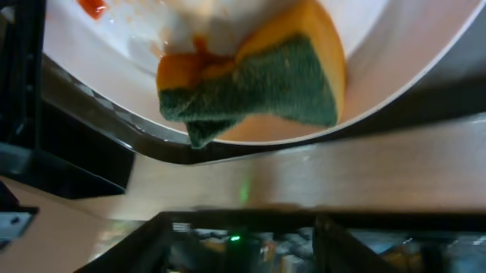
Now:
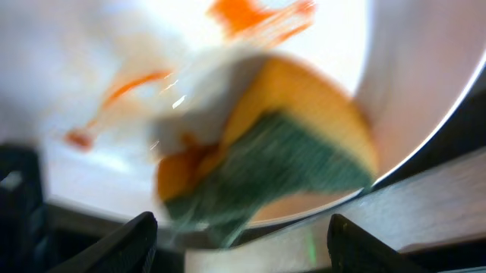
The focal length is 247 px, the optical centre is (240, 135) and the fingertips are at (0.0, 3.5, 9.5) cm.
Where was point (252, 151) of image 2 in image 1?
[268, 63]
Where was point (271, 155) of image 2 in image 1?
[282, 71]
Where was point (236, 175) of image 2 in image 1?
[243, 82]
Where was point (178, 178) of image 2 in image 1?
[182, 74]
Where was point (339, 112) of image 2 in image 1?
[337, 63]
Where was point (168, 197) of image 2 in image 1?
[167, 88]
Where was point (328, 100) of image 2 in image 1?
[334, 50]
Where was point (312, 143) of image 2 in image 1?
[317, 70]
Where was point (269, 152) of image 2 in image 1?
[282, 68]
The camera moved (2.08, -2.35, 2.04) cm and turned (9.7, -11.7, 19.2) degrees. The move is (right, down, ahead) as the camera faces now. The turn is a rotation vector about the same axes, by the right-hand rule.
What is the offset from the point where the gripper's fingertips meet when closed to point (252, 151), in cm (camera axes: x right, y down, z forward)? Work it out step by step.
Same point in image 1: (268, 63)
Lens distortion: small
With the camera's turn undone = (268, 63) rotated by (-9.7, 11.7, -19.2) degrees = (299, 91)
Shift in y = 91 − 151 = -60 px
Pixels from centre = 91 − 135 = -44 px
Depth = (focal length × move down − pixels from centre × move ahead) ÷ shift = (247 × (-2.35) − (-44) × 2.04) ÷ (-60) = (-580.45 − (-89.76)) ÷ (-60) = -490.69 ÷ (-60) = 8.2 cm
Right of the camera = (x − centre x) × depth ÷ focal length = (252 − 240) × 8.2 ÷ 247 = 0.4 cm
Down from the camera = (y − centre y) × depth ÷ focal length = (151 − 135) × 8.2 ÷ 247 = 0.5 cm
From the fingertips = (right, down, depth) − fingertips = (0.4, 0.5, 8.2) − (0.0, 3.5, 9.5) = (0.4, -3.0, -1.3) cm
If I closed now, would that point be between the fingertips? no
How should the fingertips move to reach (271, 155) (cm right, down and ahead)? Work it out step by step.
Same point in image 1: (282, 71)
Lens distortion: small
With the camera's turn undone = (282, 71) rotated by (-9.7, 11.7, -19.2) degrees = (316, 93)
Shift in y = 93 − 155 = -62 px
Pixels from centre = 93 − 135 = -42 px
Depth = (focal length × move down − pixels from centre × move ahead) ÷ shift = (247 × (-2.35) − (-42) × 2.04) ÷ (-62) = (-580.45 − (-85.68)) ÷ (-62) = -494.77 ÷ (-62) = 8.0 cm
Right of the camera = (x − centre x) × depth ÷ focal length = (271 − 240) × 8.0 ÷ 247 = 1.0 cm
Down from the camera = (y − centre y) × depth ÷ focal length = (155 − 135) × 8.0 ÷ 247 = 0.6 cm
From the fingertips = (right, down, depth) − fingertips = (1.0, 0.6, 8.0) − (0.0, 3.5, 9.5) = (1.0, -2.9, -1.5) cm
If I closed now, would that point be between the fingertips? no
